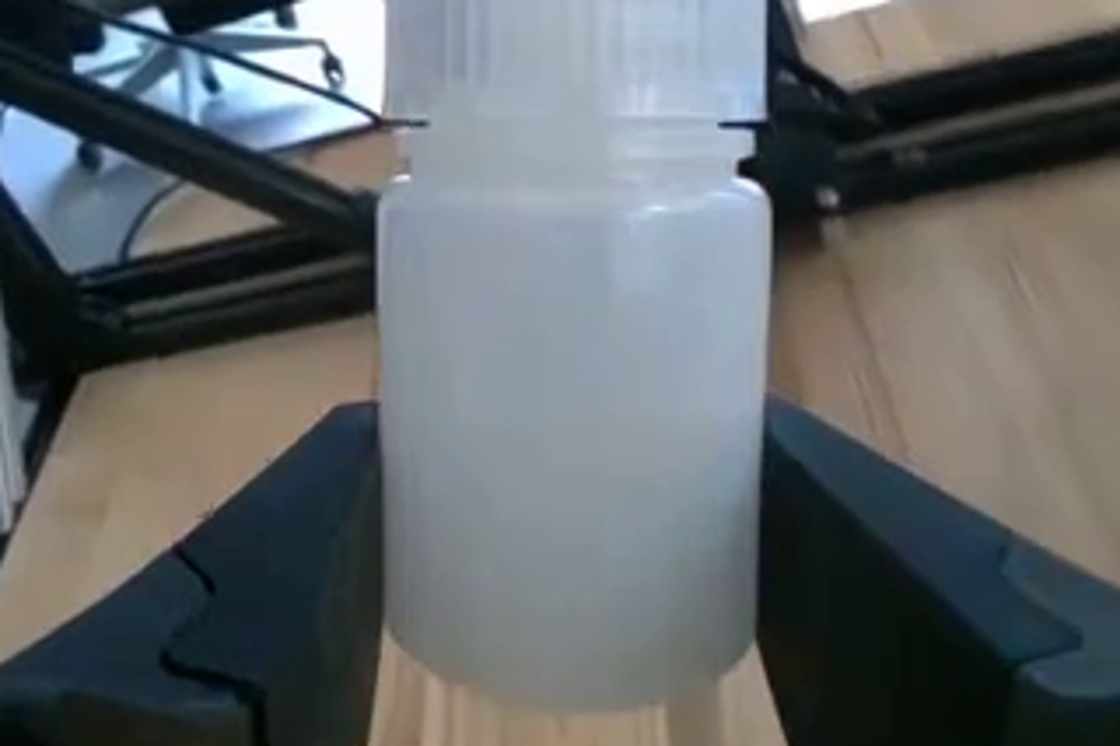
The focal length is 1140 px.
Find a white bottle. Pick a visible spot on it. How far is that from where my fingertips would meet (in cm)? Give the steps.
Where the fingertips would meet: at (570, 445), depth ≈ 10.9 cm
White bottle: at (572, 306), depth ≈ 8.6 cm
Forward = object depth − fingertip depth = 8.6 − 10.9 = -2.3 cm
Right of the fingertips ≈ -0.2 cm
Down from the fingertips ≈ -1.4 cm
Total distance = √(forward² + right² + down²) = √((-2.3)² + (-0.2)² + (-1.4)²) = 2.7 cm
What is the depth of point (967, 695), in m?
0.064
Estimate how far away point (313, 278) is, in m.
0.612
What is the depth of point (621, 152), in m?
0.088
